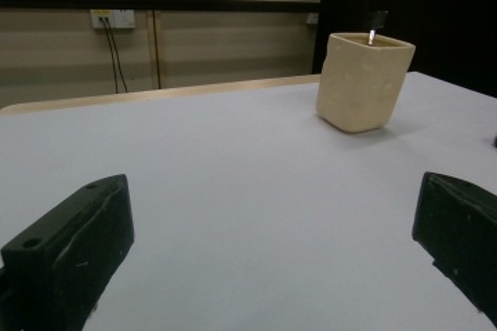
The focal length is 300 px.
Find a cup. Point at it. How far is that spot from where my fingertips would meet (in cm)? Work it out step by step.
Where the fingertips would meet: pixel (268, 185), depth: about 11.4 cm
Cup: pixel (363, 82), depth: about 34.3 cm
Forward = object depth - fingertip depth = 34.3 - 11.4 = 22.9 cm
Right of the fingertips: about 12.9 cm
Down from the fingertips: about -10.4 cm
Total distance = sqrt(forward^2 + right^2 + down^2) = sqrt(22.9^2 + 12.9^2 + (-10.4)^2) = 28.3 cm
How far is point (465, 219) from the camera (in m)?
0.074
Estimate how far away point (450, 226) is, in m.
0.078
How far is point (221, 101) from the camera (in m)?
0.451
